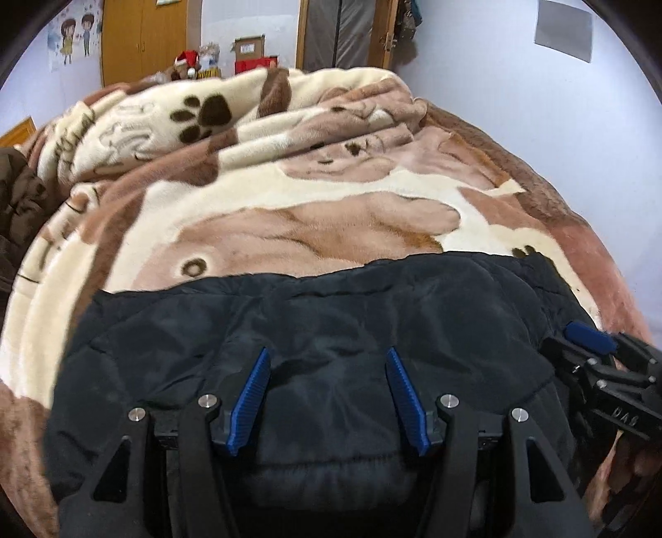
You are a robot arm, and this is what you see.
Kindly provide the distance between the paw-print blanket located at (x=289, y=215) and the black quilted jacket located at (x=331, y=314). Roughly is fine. 208 millimetres
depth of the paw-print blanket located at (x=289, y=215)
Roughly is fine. 315 millimetres
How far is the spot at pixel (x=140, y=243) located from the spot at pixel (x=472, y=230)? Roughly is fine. 469 millimetres
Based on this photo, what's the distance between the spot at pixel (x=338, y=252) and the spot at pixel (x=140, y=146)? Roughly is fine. 468 millimetres
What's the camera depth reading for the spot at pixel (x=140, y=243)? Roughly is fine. 273 millimetres
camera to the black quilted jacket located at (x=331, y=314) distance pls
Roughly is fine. 143 millimetres
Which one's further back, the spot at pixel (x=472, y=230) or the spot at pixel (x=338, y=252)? The spot at pixel (x=472, y=230)
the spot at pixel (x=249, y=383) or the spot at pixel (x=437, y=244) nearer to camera The spot at pixel (x=249, y=383)
